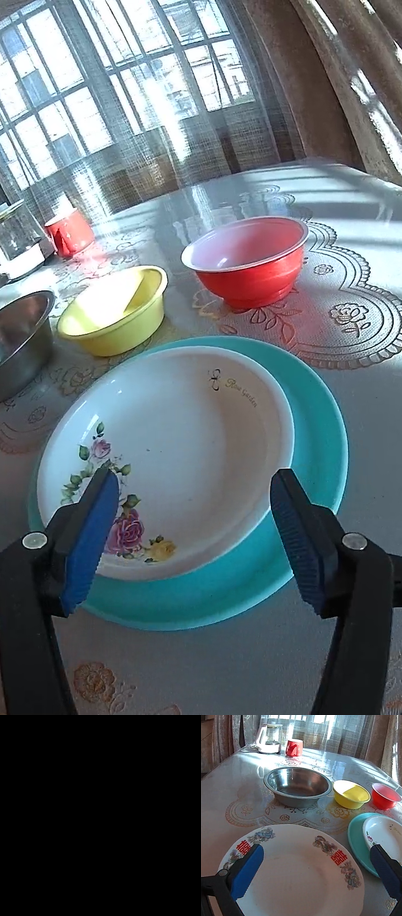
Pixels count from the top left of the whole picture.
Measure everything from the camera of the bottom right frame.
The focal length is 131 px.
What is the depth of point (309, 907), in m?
0.139
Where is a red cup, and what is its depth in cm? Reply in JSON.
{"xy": [294, 747], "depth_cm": 60.4}
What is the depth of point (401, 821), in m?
0.362
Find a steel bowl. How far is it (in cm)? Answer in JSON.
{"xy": [297, 786], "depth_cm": 38.3}
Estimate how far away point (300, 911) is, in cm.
13.2
